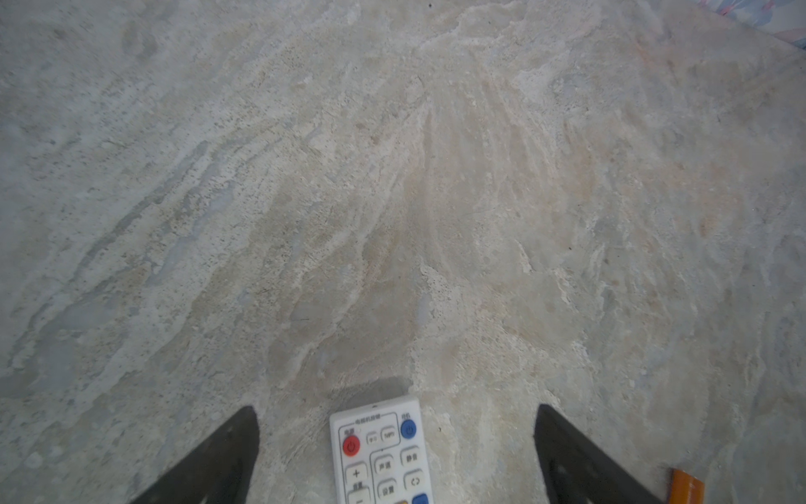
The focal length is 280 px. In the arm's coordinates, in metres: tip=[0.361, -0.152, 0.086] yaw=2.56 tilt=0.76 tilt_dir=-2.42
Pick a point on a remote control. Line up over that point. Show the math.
Remote control: pixel (376, 433)
Where the gripper would land: (361, 386)
Error right in the image ≈ 0.005 m
Error up in the image ≈ -0.019 m
Image right, in the arm's axes = (cos(yaw), sin(yaw)) = (cos(2.56), sin(2.56)) = (-0.836, 0.549)
Image up, in the arm's axes = (-sin(yaw), cos(yaw)) = (-0.549, -0.836)
Move = error right × image right + error up × image up = 0.005 × (-0.836, 0.549) + (-0.019) × (-0.549, -0.836) = (0.006, 0.019) m
Target = tip + move = (0.361, -0.152) + (0.006, 0.019) = (0.367, -0.133) m
Distance to move = √(0.006² + 0.019²) = 0.01992 m
Lined up to begin with (within 0.02 m)? 0.01992 < 0.02, so yes
